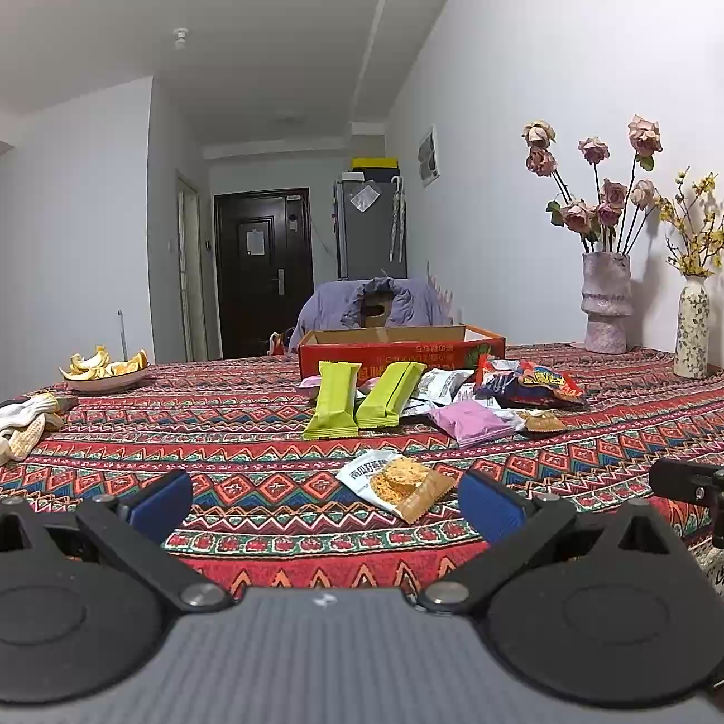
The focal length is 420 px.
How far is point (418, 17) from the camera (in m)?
1.800
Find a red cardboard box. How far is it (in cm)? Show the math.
Pixel: (440, 347)
Edge pixels: (298, 359), (505, 346)
Size in the image = √((505 − 298)² + (359 − 346)²) = 207 px
True size ≈ 32.7 cm
Distance from the camera = focal length × true size / size in the image = 420 × 32.7 / 207 = 66.3 cm
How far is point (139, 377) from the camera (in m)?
0.706
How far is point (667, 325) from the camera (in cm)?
73.1
